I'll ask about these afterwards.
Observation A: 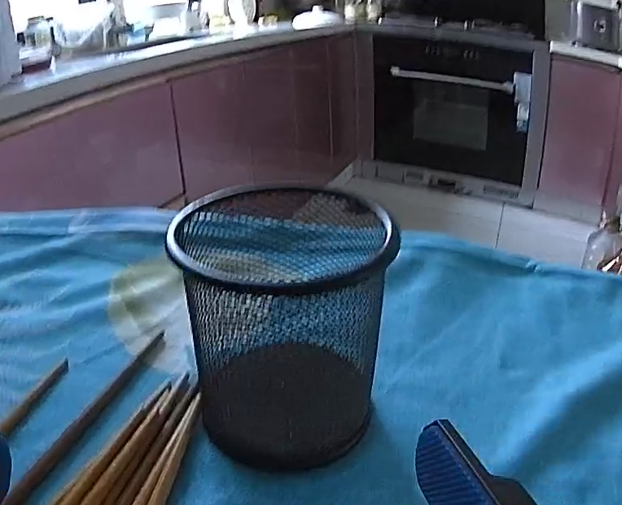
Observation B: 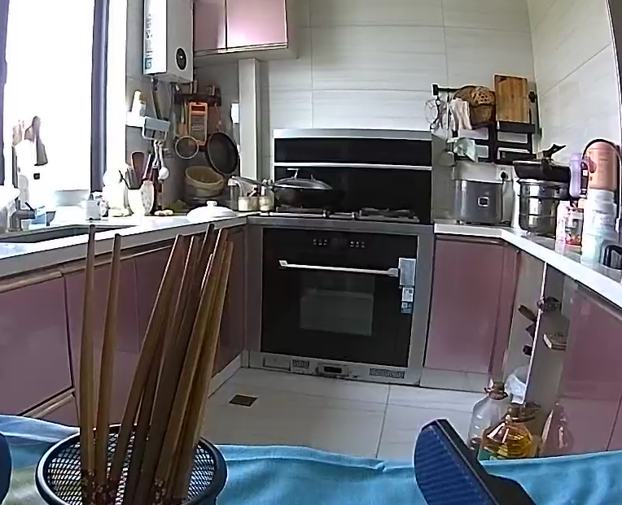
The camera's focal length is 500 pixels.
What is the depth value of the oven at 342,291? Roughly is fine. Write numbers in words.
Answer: two hundred thirty-eight centimetres
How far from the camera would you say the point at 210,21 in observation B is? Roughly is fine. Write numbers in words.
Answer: two hundred sixty-three centimetres
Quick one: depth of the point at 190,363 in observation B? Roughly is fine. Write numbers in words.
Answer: twenty-five centimetres
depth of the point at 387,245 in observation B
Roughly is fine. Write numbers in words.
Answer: two hundred twenty-nine centimetres
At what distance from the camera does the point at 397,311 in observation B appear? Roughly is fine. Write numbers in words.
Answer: two hundred thirty-three centimetres
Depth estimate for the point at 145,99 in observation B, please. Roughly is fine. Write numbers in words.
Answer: two hundred thirty-five centimetres
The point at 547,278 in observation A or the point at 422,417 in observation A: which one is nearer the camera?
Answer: the point at 422,417 in observation A
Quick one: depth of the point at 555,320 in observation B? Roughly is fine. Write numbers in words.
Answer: one hundred fifty-three centimetres
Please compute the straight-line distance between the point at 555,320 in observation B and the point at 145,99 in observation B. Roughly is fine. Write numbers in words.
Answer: two hundred nine centimetres
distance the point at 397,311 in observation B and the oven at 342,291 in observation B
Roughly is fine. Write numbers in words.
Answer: twenty-eight centimetres
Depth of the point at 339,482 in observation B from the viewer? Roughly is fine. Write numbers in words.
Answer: thirty-five centimetres
